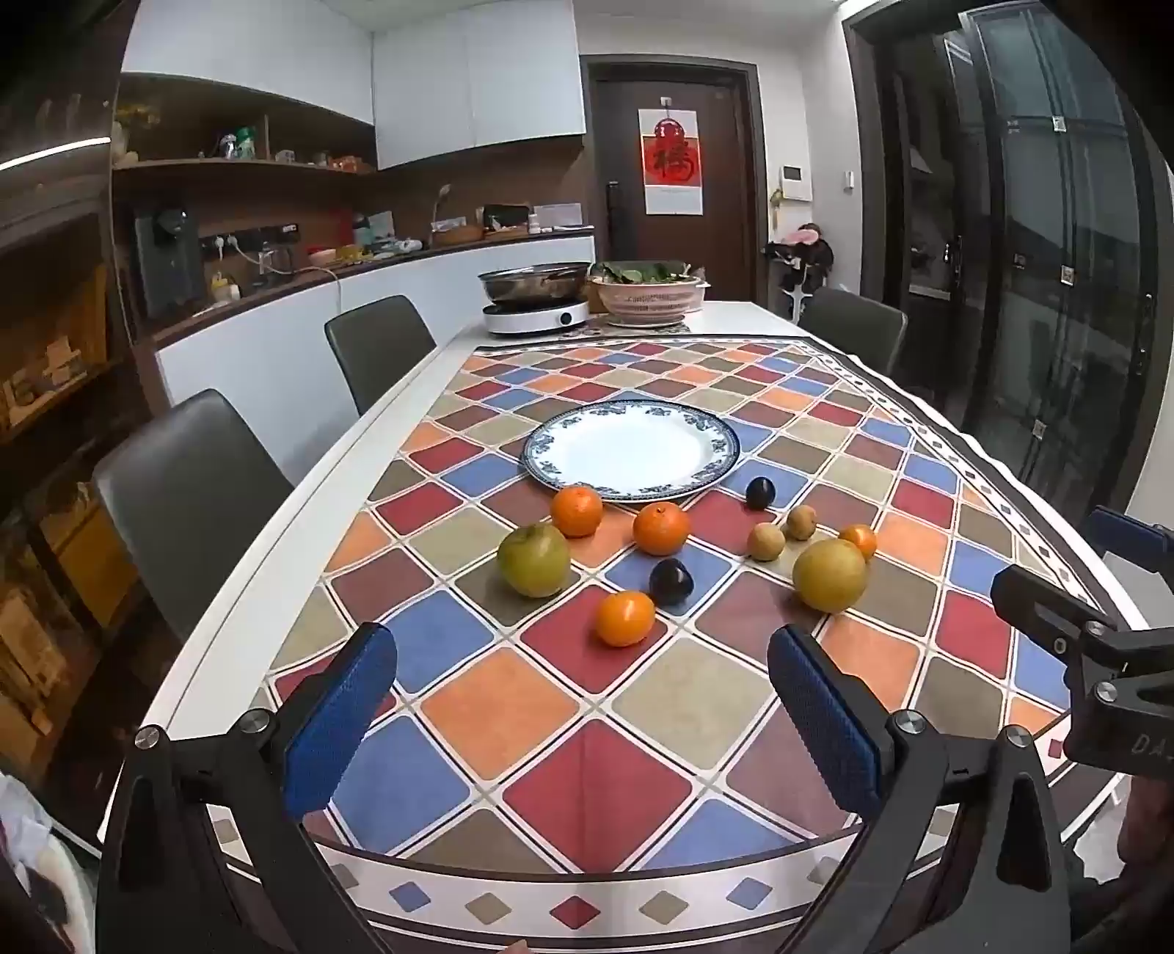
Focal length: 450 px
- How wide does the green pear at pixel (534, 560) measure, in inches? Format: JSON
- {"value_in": 1.8}
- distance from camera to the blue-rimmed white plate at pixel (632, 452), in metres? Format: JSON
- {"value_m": 0.453}
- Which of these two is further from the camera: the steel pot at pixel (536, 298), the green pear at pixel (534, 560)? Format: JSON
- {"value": "steel pot"}
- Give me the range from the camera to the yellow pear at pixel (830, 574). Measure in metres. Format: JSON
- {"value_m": 0.239}
